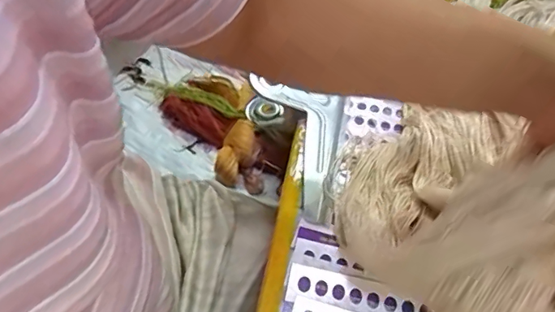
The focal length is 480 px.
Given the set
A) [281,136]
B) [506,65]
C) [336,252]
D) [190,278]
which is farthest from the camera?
[281,136]

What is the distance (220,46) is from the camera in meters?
0.379

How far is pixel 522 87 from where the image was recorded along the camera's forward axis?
311 mm

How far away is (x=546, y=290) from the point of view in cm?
31.4

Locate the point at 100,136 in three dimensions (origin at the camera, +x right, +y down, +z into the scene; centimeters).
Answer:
(-10.7, -1.2, 28.8)

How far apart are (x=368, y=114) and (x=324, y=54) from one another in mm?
143

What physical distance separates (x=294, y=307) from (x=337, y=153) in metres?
0.158

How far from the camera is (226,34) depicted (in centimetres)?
37.3

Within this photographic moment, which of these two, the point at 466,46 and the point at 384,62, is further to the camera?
the point at 384,62

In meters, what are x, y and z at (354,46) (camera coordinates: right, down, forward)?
(0.058, -0.082, 0.358)

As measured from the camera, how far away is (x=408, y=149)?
418 mm

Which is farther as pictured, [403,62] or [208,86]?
[208,86]

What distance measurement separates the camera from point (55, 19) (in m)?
0.223

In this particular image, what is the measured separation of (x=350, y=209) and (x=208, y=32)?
17.8 centimetres

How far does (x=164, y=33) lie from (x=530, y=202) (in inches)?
10.22

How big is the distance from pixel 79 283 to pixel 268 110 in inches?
11.97

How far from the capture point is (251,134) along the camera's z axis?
1142 mm

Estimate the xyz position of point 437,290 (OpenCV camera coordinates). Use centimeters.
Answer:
(11.5, 9.6, 34.1)

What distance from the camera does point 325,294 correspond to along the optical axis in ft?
1.205

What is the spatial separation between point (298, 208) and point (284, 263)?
0.054 m

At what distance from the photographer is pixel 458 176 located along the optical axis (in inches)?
15.92

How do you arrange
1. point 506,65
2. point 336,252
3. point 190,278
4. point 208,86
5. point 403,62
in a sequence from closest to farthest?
point 506,65 < point 403,62 < point 336,252 < point 190,278 < point 208,86

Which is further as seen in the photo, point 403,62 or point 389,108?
point 389,108
